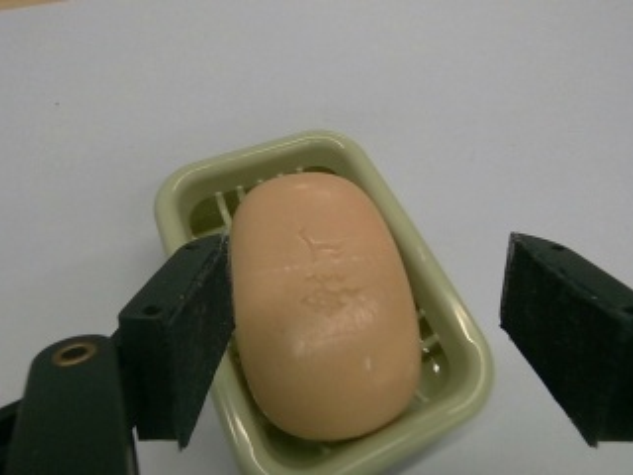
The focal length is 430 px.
Is the distance from the camera to the peach-coloured oval soap bar located at [327, 297] greater than the distance to the spot at [127, 234]? no
Is the distance from the camera to the spot at [44, 117] greater than the distance to the pale green soap dish located at [461, 343]? yes
Is the distance from the camera to the spot at [450, 349] greater than the distance to the spot at [388, 115]? no
Is the distance from the camera to the spot at [2, 218] greater than the distance to the spot at [103, 103]? no
